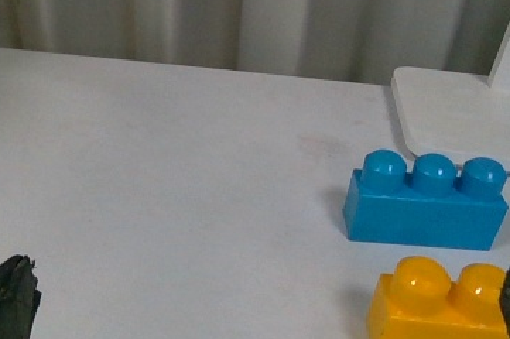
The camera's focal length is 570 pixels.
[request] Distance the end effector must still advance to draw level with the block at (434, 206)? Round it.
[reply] About 0.22 meters.
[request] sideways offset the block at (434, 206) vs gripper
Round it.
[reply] Right by 0.13 meters.
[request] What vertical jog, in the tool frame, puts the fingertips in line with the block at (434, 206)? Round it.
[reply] Down by 0.13 meters.
